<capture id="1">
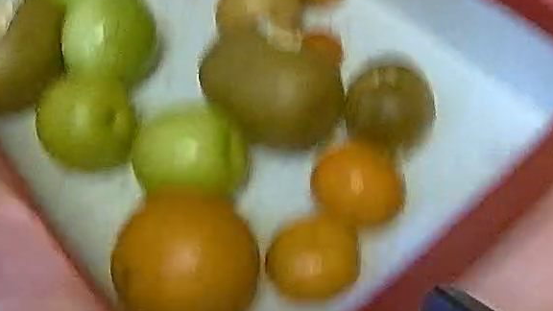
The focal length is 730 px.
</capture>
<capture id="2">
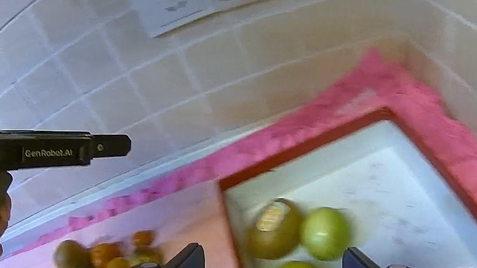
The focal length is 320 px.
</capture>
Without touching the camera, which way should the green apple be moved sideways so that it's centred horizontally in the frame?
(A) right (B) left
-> B
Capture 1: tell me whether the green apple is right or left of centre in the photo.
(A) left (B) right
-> A
